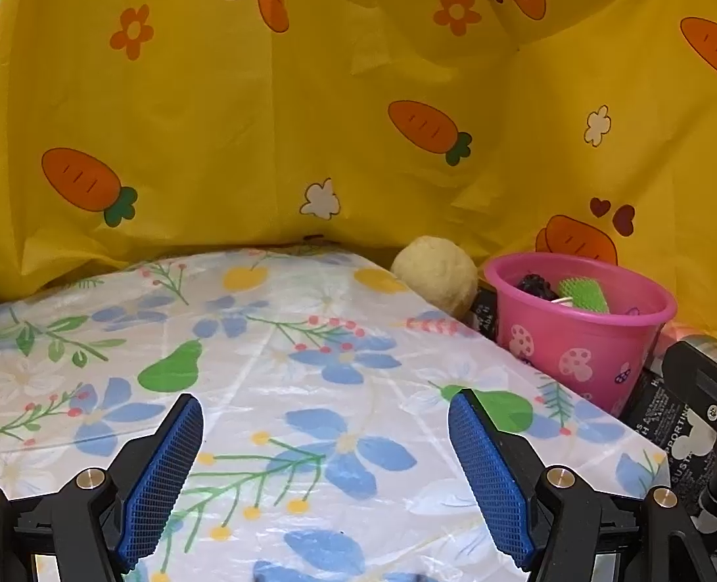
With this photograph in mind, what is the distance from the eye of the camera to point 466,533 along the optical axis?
0.205 meters

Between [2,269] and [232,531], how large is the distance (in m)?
0.461

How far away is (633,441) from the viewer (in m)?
0.268

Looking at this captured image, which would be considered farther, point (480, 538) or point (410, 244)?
point (410, 244)

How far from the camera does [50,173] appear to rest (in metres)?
0.421

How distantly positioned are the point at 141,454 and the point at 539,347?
1.224 feet

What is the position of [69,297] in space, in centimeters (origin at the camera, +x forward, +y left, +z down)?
(43.5, 38.5, 0.7)

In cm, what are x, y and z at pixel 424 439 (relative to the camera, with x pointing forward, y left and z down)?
(28.5, -5.1, 11.2)

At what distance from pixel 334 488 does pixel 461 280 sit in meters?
0.418

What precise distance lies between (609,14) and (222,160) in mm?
642

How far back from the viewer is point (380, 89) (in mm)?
603

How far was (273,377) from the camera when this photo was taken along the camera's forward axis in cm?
34.7

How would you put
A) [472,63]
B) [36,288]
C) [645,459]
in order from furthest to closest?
[472,63] → [36,288] → [645,459]

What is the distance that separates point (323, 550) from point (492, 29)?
75.1 cm

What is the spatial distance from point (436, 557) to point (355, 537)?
1.94 inches

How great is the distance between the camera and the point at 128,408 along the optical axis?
0.286 m

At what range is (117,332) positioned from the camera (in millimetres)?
393

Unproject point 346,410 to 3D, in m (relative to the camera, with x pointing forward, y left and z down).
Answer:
(0.314, 0.009, 0.096)

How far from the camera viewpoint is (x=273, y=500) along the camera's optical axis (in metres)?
0.223

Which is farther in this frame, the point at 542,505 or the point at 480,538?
the point at 480,538

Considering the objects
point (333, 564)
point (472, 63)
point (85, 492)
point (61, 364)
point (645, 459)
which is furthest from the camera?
point (472, 63)

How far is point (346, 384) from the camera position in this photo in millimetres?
346

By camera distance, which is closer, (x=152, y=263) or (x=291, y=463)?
(x=291, y=463)
